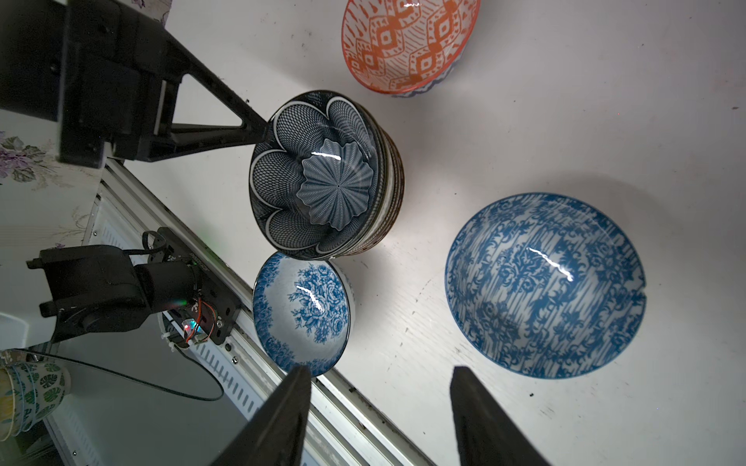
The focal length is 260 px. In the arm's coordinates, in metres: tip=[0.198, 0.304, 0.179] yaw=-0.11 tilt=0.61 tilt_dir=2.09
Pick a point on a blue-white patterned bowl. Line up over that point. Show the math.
Blue-white patterned bowl: pixel (545, 275)
Spot straight below the gripper: (442, 291)
Offset right in the picture ≈ 0.083 m
Offset up in the picture ≈ 0.020 m
Picture right, in the arm's axes = (cos(yaw), sin(yaw)) = (cos(-0.11), sin(-0.11)) = (0.994, -0.110)
Picture up, in the arm's axes = (-sin(yaw), cos(yaw)) = (0.110, 0.994)
Move = offset right × picture right + offset up × picture up = 0.083 × (0.994, -0.110) + 0.020 × (0.110, 0.994) = (0.085, 0.011) m
Target = tip + move = (0.198, 0.304) + (0.085, 0.011) = (0.283, 0.315) m
Length of the move = √(0.085² + 0.011²) = 0.086 m
Lined up to begin with (within 0.02 m)? 0.086 ≥ 0.02, so no
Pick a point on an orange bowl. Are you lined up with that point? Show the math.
Orange bowl: pixel (405, 39)
Spot straight below the gripper: (442, 291)
Offset right in the picture ≈ -0.036 m
Offset up in the picture ≈ 0.231 m
Picture right, in the arm's axes = (cos(yaw), sin(yaw)) = (cos(-0.11), sin(-0.11)) = (0.994, -0.110)
Picture up, in the arm's axes = (-sin(yaw), cos(yaw)) = (0.110, 0.994)
Move = offset right × picture right + offset up × picture up = -0.036 × (0.994, -0.110) + 0.231 × (0.110, 0.994) = (-0.010, 0.234) m
Target = tip + move = (0.198, 0.304) + (-0.010, 0.234) = (0.188, 0.538) m
Length of the move = √((-0.010)² + 0.234²) = 0.234 m
Lined up (within 0.02 m)? 0.234 ≥ 0.02, so no
